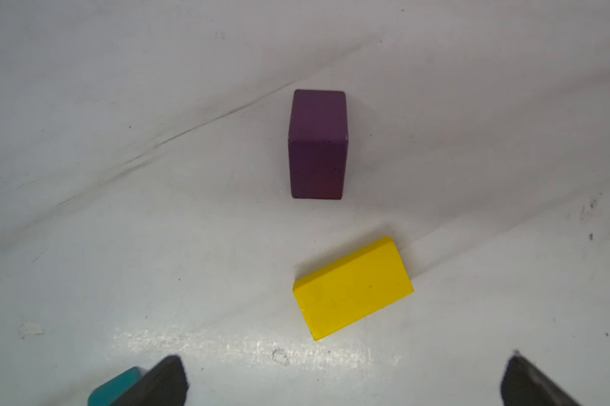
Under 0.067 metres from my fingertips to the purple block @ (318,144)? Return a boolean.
False
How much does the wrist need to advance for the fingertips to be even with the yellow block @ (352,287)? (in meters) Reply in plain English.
0.074 metres ahead.
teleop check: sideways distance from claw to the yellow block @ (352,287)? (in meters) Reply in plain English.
My estimate is 0.007 metres right.
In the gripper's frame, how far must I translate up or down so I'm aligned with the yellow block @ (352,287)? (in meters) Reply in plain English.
The gripper should go 0.037 metres down.
